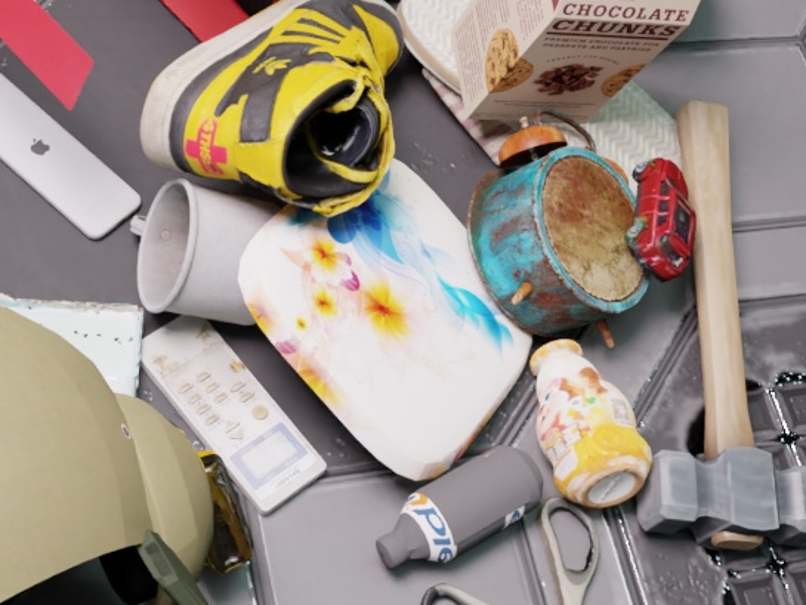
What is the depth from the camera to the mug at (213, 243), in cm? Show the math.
Edges: (169, 181), (252, 325)
Physical span parallel to the image plane ~ 10.5 cm
Span in pixels = sqrt((252 - 169)**2 + (325 - 181)**2) = 166 px
Focal length ~ 1360 px
Distance from the camera = focal length * physical span / span in pixels = 1360 * 10.5 / 166 = 86.0 cm
